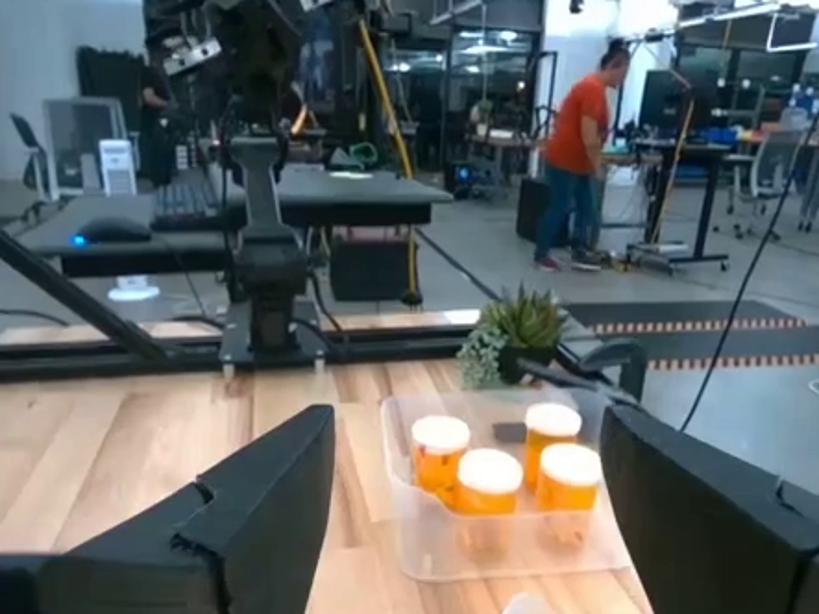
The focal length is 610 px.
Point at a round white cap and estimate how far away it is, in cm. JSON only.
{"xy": [553, 417], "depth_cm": 50.4}
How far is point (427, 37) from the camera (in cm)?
463.7
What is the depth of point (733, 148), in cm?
422.9
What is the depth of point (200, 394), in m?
0.665
